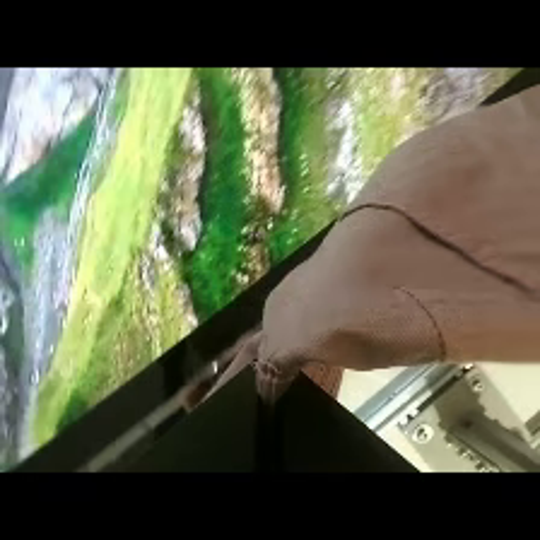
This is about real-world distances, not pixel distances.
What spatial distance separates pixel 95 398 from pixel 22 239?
0.505 feet

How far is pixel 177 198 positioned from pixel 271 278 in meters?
0.112

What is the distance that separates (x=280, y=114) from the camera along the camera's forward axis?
20.77 inches

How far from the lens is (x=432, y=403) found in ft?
1.632

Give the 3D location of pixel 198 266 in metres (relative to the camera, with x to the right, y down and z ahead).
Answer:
(-0.048, -0.012, 0.524)

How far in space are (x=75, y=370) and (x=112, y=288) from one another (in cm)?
8.0

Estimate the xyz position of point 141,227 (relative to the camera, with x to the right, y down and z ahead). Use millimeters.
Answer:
(-98, -46, 515)

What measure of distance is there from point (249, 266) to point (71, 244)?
0.159 meters

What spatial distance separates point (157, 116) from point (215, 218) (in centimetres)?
10.3

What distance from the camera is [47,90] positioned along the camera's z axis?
498mm

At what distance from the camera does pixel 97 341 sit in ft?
1.693

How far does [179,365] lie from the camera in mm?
526

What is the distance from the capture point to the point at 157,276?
522 millimetres

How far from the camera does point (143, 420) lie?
0.523 m

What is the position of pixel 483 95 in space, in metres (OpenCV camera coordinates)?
(0.222, -0.176, 0.554)

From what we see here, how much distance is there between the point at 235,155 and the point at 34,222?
0.185m

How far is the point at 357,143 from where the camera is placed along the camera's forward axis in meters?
0.538

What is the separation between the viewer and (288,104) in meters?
0.528
